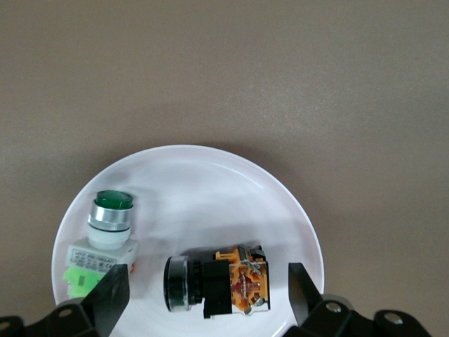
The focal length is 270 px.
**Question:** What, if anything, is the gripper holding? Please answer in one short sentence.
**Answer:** The gripper is not holding anything.

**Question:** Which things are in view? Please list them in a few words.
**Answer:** Plate, two switch-like components, gripper fingers

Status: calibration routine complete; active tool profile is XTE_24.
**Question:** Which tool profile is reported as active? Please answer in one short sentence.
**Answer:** The active tool profile is XTE_24.

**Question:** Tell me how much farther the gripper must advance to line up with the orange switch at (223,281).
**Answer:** 1.1 cm

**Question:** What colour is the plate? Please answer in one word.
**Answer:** White

